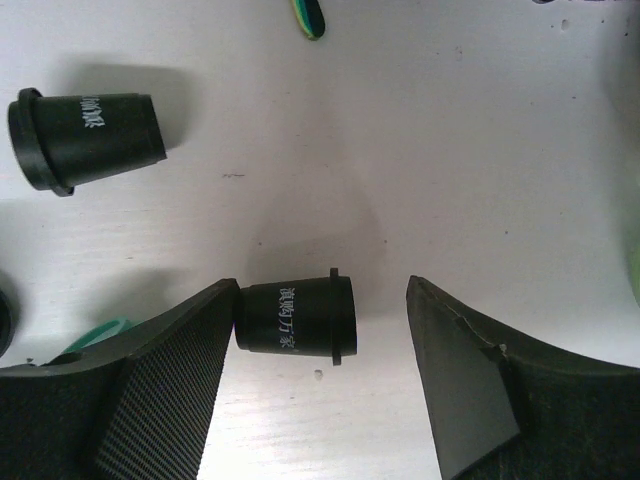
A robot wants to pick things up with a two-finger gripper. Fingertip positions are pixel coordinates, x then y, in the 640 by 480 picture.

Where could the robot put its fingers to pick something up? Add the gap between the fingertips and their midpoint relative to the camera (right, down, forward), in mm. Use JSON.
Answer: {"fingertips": [[285, 248], [298, 374]], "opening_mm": 52, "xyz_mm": [-12, 28, 159]}

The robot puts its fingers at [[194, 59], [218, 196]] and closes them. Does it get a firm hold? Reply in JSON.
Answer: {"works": false, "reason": "misses"}

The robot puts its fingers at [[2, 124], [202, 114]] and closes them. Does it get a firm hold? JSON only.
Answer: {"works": true}

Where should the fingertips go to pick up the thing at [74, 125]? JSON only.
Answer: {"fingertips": [[99, 76], [121, 213]]}

